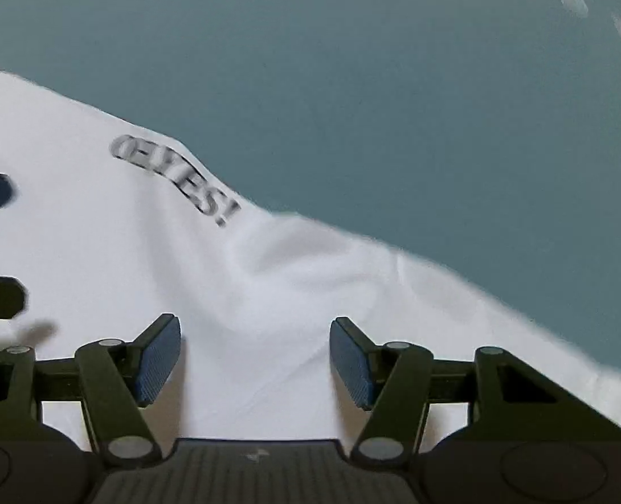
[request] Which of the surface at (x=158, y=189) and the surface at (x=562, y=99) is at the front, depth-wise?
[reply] the surface at (x=158, y=189)
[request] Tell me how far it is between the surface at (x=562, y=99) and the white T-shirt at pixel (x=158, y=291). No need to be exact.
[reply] 29 centimetres
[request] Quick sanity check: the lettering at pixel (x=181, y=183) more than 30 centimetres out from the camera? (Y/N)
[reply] N
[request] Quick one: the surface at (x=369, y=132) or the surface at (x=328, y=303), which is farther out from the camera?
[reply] the surface at (x=369, y=132)
